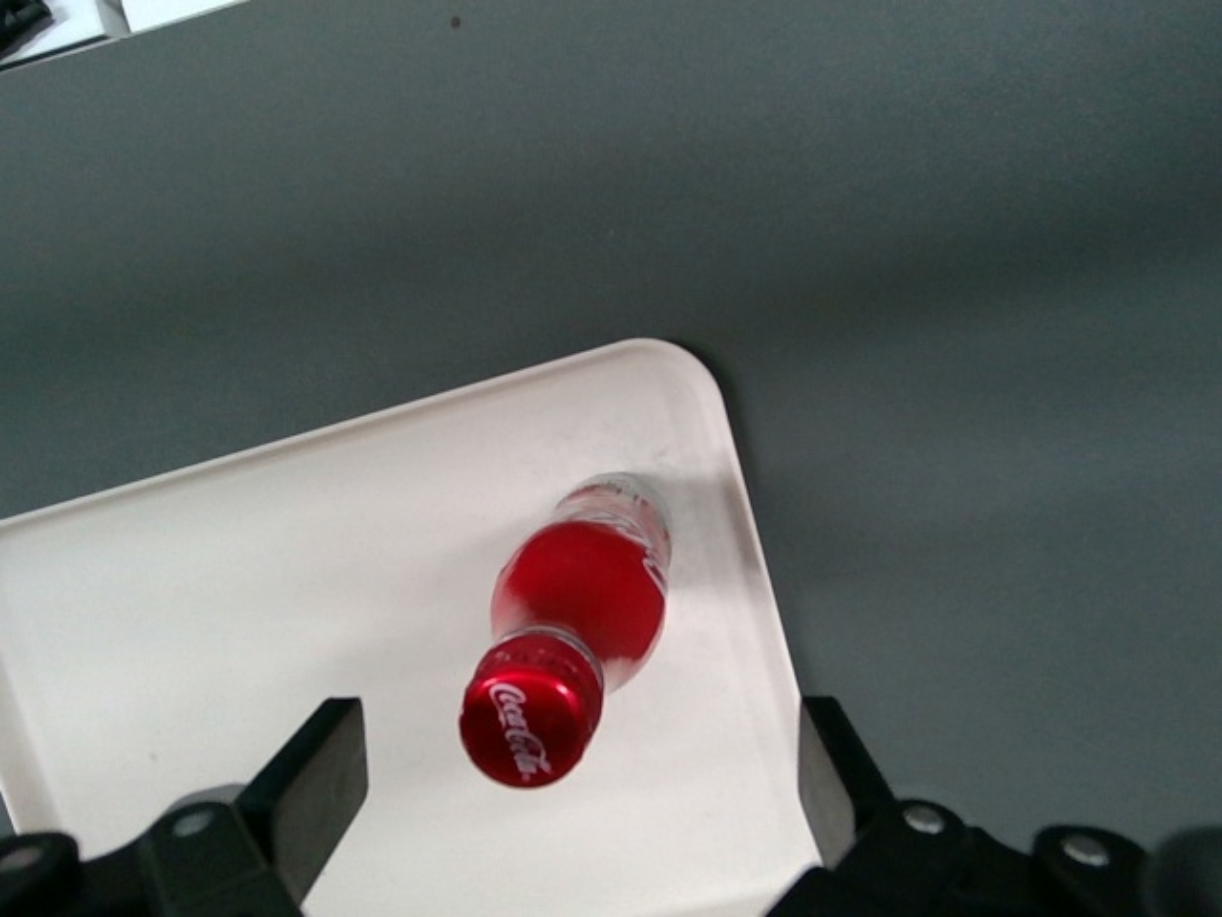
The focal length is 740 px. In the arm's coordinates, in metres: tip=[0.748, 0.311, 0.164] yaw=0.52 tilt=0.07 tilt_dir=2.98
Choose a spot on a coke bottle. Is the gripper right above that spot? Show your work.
Coke bottle: at (575, 621)
Spot straight below the gripper: (573, 712)
Offset right in the image ≈ -0.003 m
Offset up in the image ≈ 0.010 m
Image right, in the arm's axes = (cos(yaw), sin(yaw)) = (cos(0.52), sin(0.52)) = (0.868, 0.497)
Image up, in the arm's axes = (-sin(yaw), cos(yaw)) = (-0.497, 0.868)
Move = offset right × image right + offset up × image up = -0.003 × (0.868, 0.497) + 0.010 × (-0.497, 0.868) = (-0.008, 0.007) m
New position = tip + move = (0.748, 0.311) + (-0.008, 0.007) = (0.740, 0.318) m
Distance to move = √((-0.008)² + 0.007²) = 0.011 m
Lined up (within 0.02 m)? 0.011 < 0.02, so yes
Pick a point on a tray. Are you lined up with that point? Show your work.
Tray: at (231, 610)
Spot straight below the gripper: (573, 712)
Offset right in the image ≈ -0.180 m
Offset up in the image ≈ -0.028 m (measured in the arm's xy plane; from this camera angle, the point appears above the landing spot)
Image right, in the arm's axes = (cos(yaw), sin(yaw)) = (cos(0.52), sin(0.52)) = (0.868, 0.497)
Image up, in the arm's axes = (-sin(yaw), cos(yaw)) = (-0.497, 0.868)
Move = offset right × image right + offset up × image up = -0.180 × (0.868, 0.497) + (-0.028) × (-0.497, 0.868) = (-0.142, -0.114) m
New position = tip + move = (0.748, 0.311) + (-0.142, -0.114) = (0.606, 0.197) m
Distance to move = √((-0.142)² + (-0.114)²) = 0.182 m
Lined up (within 0.02 m)? 0.182 ≥ 0.02, so no
